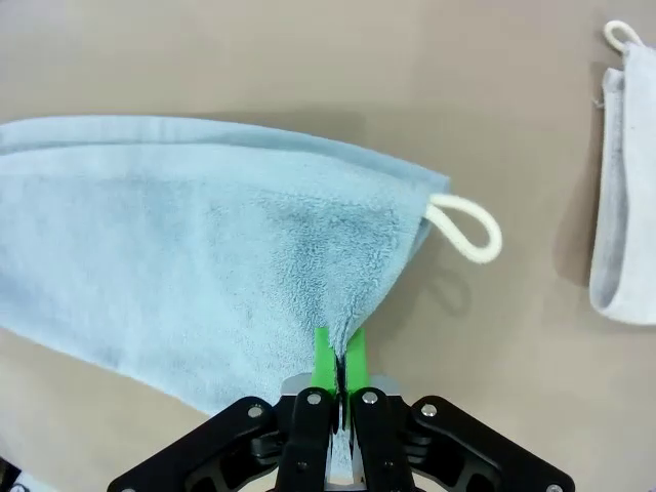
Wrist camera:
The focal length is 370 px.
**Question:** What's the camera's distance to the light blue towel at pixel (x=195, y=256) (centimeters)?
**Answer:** 19.1

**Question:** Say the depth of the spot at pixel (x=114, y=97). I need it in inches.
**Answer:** 7.7

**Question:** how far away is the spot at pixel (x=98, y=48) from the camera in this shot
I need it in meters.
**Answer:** 0.186

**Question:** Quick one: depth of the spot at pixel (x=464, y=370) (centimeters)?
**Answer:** 22.5

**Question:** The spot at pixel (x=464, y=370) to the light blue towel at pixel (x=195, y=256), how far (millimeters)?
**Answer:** 181

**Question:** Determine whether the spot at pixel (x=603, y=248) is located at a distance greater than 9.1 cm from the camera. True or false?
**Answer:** True

